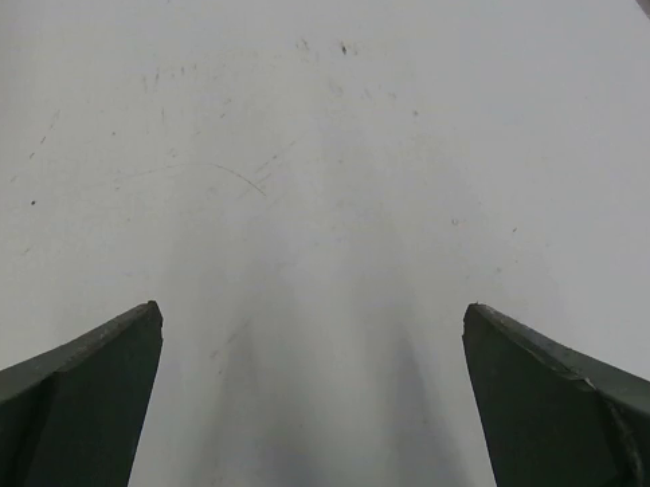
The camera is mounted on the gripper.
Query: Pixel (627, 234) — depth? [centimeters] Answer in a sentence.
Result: The z-distance from the camera to pixel (627, 234) is 23.4 cm.
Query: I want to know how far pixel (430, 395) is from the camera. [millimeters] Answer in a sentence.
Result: The distance between the lens and pixel (430, 395) is 203 mm.
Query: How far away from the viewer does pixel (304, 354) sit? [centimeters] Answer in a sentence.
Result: From where the picture was taken, pixel (304, 354) is about 21.3 cm away.
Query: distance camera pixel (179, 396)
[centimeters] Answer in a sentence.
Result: The range from the camera to pixel (179, 396) is 20.6 cm.
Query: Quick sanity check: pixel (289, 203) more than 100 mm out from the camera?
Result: yep
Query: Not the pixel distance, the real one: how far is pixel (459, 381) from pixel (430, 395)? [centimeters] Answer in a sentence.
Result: The straight-line distance between pixel (459, 381) and pixel (430, 395) is 1.3 cm.
